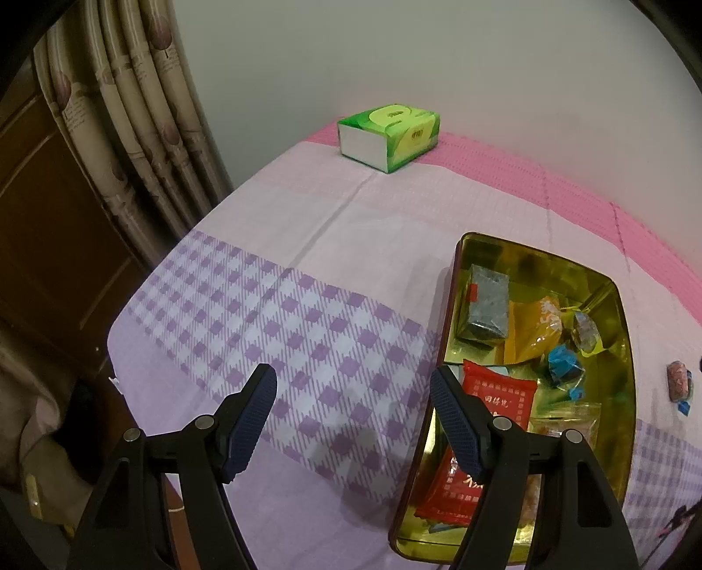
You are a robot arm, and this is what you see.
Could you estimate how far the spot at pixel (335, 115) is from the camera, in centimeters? 48.7 centimeters
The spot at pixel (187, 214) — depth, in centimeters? 75.1 centimeters
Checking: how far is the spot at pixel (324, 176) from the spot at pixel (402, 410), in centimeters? 30.1 centimeters
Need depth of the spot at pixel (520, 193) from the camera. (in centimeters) 30.6 centimeters
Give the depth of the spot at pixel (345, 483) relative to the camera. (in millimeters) 148 millimeters
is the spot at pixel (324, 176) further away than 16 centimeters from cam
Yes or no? yes
